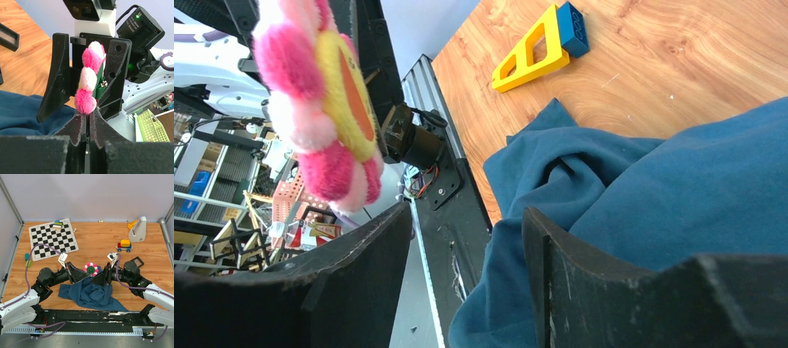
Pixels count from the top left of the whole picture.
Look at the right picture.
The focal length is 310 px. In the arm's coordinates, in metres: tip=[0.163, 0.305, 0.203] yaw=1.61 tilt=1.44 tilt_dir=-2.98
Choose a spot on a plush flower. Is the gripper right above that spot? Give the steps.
Plush flower: pixel (329, 101)
Where the gripper would land: (498, 222)
Error right in the image ≈ 0.034 m (measured parallel to the ground, though from here the point appears left of the landing spot)
Error up in the image ≈ -0.005 m (measured parallel to the ground, though from here the point appears above the landing spot)
Image right, in the arm's axes = (cos(yaw), sin(yaw)) = (cos(1.61), sin(1.61)) = (-0.039, 0.999)
Image up, in the arm's axes = (-sin(yaw), cos(yaw)) = (-0.999, -0.039)
Move = error right × image right + error up × image up = 0.034 × (-0.039, 0.999) + (-0.005) × (-0.999, -0.039) = (0.004, 0.034) m
Goal = tip + move = (0.163, 0.305) + (0.004, 0.034) = (0.167, 0.339) m
Length of the move = √(0.004² + 0.034²) = 0.034 m
Lined up (within 0.02 m)? 0.034 ≥ 0.02, so no
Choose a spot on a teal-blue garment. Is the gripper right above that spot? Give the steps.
Teal-blue garment: pixel (645, 204)
Where the gripper would land: (498, 222)
Error right in the image ≈ 0.061 m
Error up in the image ≈ 0.010 m
Image right, in the arm's axes = (cos(yaw), sin(yaw)) = (cos(1.61), sin(1.61)) = (-0.039, 0.999)
Image up, in the arm's axes = (-sin(yaw), cos(yaw)) = (-0.999, -0.039)
Move = error right × image right + error up × image up = 0.061 × (-0.039, 0.999) + 0.010 × (-0.999, -0.039) = (-0.012, 0.061) m
Goal = tip + move = (0.163, 0.305) + (-0.012, 0.061) = (0.151, 0.366) m
Length of the move = √((-0.012)² + 0.061²) = 0.062 m
Lined up (within 0.02 m)? 0.062 ≥ 0.02, so no
